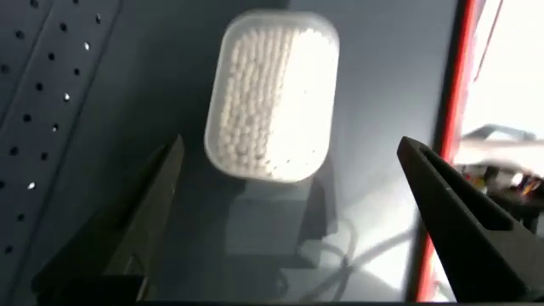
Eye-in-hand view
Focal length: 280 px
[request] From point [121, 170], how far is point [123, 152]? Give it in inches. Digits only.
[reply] 0.6
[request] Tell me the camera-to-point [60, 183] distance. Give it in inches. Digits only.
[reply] 8.9
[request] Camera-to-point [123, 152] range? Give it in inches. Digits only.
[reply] 9.0
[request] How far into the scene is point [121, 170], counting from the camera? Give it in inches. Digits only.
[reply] 9.0
